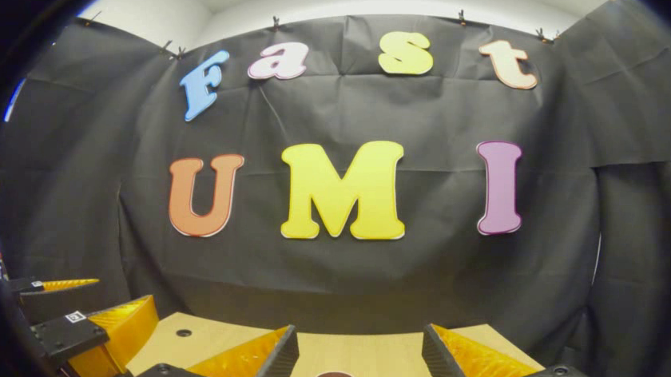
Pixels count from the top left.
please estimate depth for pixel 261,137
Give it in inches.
30.6 in.

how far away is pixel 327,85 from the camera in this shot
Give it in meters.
0.769 m.

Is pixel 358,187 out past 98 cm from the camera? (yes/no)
No.

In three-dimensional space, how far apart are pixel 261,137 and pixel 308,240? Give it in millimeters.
383 mm.

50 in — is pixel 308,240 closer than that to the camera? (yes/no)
Yes.

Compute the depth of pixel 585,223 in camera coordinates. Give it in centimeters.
54.0 cm.

